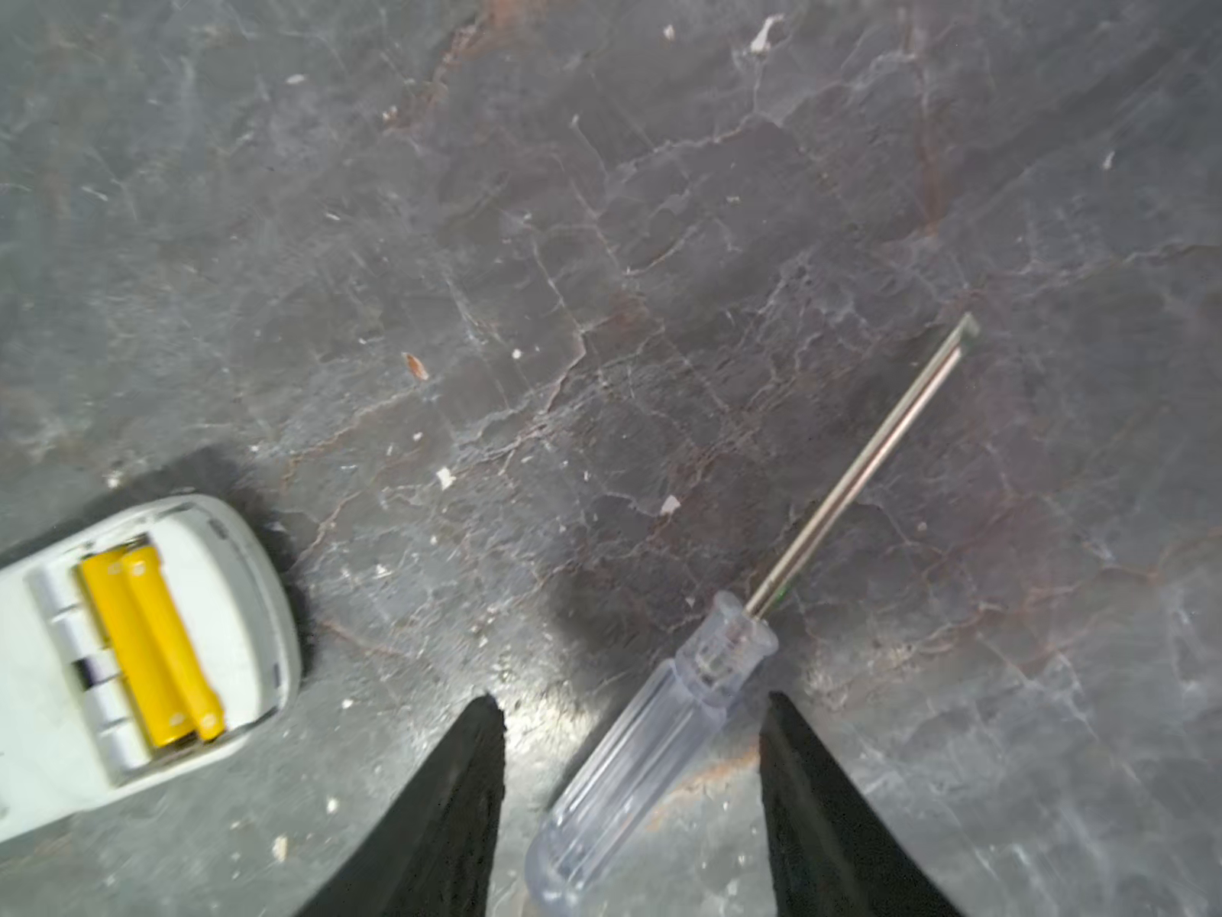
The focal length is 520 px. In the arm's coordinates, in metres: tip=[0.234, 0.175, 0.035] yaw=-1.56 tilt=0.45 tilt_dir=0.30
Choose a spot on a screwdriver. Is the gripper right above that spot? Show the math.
Screwdriver: at (627, 778)
Where the gripper would land: (642, 667)
Offset right in the image: about -0.003 m
Offset up in the image: about -0.025 m
Image right, in the arm's axes = (cos(yaw), sin(yaw)) = (cos(-1.56), sin(-1.56)) = (0.011, -1.000)
Image up, in the arm's axes = (-sin(yaw), cos(yaw)) = (1.000, 0.011)
Move = offset right * image right + offset up * image up = -0.003 * (0.011, -1.000) + (-0.025) * (1.000, 0.011) = (-0.025, 0.003) m
New position = tip + move = (0.234, 0.175) + (-0.025, 0.003) = (0.209, 0.178) m
Distance to move = sqrt((-0.025)^2 + 0.003^2) = 0.025 m
Lined up (within 0.02 m)? 0.025 >= 0.02, so no
